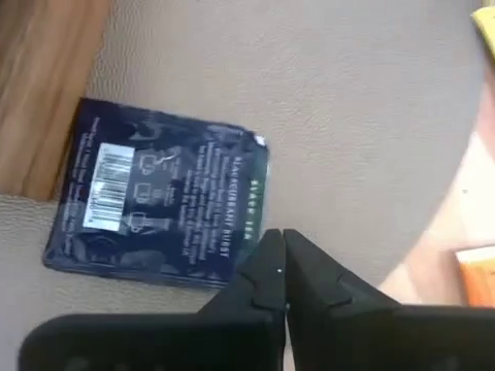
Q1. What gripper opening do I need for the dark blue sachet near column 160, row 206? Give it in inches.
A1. 2.8 in

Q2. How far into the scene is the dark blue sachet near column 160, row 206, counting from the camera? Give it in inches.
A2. 4.7 in

